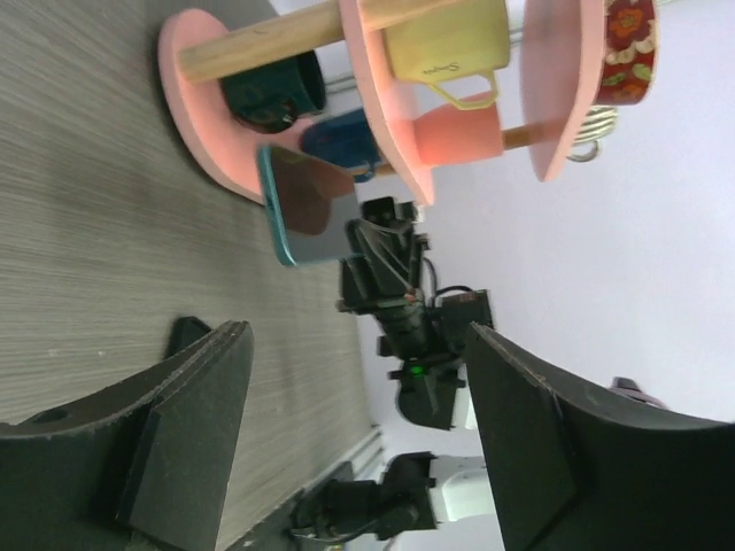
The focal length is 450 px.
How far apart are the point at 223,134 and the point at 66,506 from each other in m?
0.423

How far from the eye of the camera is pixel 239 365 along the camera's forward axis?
131 mm

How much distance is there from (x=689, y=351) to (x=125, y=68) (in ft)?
2.887

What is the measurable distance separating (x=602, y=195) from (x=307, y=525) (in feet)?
2.345

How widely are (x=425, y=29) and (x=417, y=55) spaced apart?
0.025m

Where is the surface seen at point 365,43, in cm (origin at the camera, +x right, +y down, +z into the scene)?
(-0.2, -17.6, 33.5)

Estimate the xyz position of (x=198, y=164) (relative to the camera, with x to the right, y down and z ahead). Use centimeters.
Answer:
(-16.5, -11.0, 43.5)

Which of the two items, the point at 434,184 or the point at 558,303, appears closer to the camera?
the point at 558,303

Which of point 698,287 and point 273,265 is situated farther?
point 698,287

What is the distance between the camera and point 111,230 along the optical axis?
31.7 centimetres

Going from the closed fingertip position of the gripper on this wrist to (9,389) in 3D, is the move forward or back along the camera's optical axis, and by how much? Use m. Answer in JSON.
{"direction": "forward", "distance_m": 0.083}

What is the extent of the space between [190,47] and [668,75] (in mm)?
822

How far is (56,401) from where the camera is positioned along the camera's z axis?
10.09 inches

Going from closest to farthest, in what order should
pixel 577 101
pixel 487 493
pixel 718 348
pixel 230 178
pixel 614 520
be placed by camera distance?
pixel 614 520 → pixel 577 101 → pixel 230 178 → pixel 487 493 → pixel 718 348

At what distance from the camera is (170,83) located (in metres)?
0.379

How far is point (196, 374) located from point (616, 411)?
8.3 cm

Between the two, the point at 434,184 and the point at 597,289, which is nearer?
the point at 597,289

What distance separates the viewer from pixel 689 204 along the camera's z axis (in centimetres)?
76.6

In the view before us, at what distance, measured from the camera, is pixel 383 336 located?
0.493 meters

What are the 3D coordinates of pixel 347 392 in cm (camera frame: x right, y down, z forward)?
(-3.6, 19.2, 75.8)

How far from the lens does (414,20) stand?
0.401 metres

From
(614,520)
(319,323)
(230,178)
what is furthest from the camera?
(319,323)

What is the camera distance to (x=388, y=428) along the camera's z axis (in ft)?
2.883

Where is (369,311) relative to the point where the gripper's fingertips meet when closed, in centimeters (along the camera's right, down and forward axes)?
(0.4, 1.2, 26.2)

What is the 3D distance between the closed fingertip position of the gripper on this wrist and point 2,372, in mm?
205

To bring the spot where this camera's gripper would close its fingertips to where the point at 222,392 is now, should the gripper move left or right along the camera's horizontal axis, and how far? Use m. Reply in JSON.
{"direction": "left", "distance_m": 0.034}

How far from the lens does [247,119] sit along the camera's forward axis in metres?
0.452
